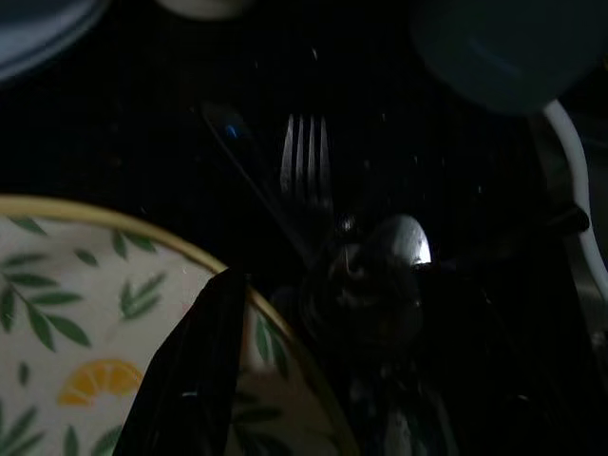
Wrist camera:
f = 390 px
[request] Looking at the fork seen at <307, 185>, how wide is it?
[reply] About 22 mm.
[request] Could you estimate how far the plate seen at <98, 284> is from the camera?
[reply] About 112 mm.
